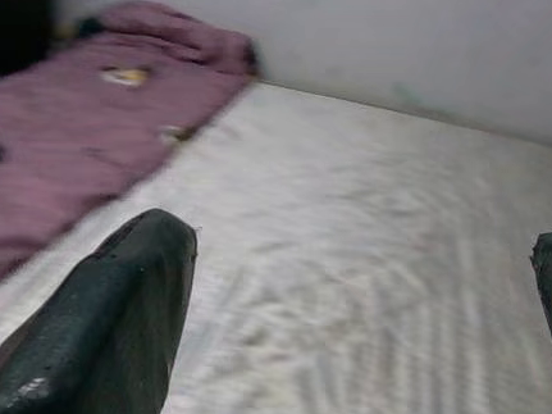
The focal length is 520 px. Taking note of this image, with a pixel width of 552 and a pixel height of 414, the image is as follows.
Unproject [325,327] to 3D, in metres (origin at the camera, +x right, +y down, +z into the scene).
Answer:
(0.063, 0.150, 0.641)

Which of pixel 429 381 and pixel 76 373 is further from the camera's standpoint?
pixel 429 381

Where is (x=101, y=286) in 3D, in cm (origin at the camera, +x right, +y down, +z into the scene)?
(-2.2, 1.0, 7.0)

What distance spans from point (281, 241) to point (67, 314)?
0.728 meters

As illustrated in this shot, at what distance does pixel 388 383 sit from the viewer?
0.572m

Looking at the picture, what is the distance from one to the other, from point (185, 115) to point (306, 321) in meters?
0.593

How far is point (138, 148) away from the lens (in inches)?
37.12

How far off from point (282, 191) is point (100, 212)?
29.8 cm

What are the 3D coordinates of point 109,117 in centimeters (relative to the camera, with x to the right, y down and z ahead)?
(-31.5, -17.1, 103.5)

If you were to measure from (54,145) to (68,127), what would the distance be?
0.235ft

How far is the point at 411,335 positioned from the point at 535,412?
0.164 m

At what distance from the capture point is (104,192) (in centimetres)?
83.0

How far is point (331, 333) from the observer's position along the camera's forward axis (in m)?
0.631

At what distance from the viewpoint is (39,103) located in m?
1.053

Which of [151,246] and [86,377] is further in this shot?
[151,246]

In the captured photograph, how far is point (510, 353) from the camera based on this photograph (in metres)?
0.633

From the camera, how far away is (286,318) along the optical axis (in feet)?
2.127

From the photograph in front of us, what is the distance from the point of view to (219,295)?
2.203 ft

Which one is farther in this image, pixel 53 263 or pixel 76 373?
pixel 53 263

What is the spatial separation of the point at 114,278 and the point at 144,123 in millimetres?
998

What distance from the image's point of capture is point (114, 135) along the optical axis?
97.3 cm

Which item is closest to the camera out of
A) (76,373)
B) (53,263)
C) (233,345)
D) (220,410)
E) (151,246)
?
(76,373)

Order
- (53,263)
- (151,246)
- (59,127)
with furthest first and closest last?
(59,127)
(53,263)
(151,246)
